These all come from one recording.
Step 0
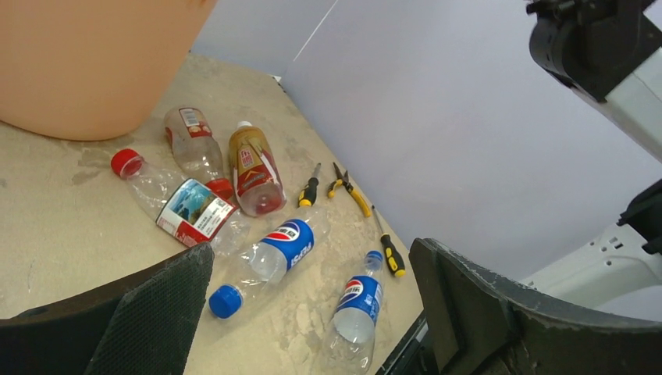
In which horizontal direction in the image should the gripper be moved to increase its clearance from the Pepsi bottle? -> Right.
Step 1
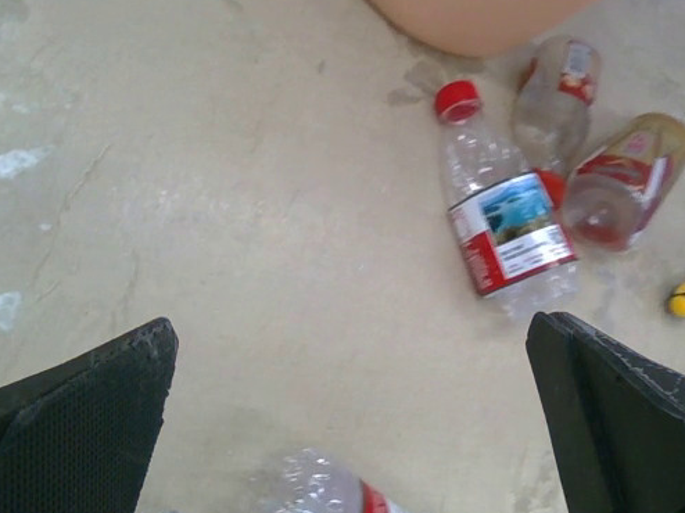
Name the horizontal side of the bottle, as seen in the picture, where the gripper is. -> Left.
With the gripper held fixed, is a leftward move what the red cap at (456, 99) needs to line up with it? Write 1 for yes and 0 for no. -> 1
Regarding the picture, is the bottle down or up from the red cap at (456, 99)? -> Down.
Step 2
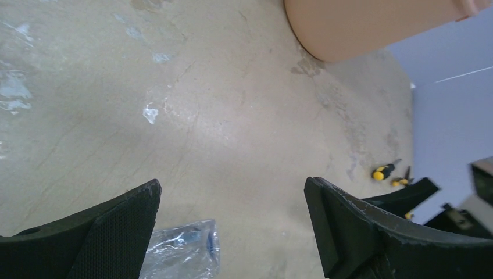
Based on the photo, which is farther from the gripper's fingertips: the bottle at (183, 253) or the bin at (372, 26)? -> The bin.
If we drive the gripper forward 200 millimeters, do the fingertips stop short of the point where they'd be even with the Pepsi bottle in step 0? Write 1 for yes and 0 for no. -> 0
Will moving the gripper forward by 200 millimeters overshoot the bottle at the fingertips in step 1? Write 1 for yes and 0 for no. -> 1
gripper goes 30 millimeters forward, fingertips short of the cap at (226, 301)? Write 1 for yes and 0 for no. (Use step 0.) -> 1
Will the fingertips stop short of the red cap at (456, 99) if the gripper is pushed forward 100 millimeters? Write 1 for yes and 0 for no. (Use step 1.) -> 1
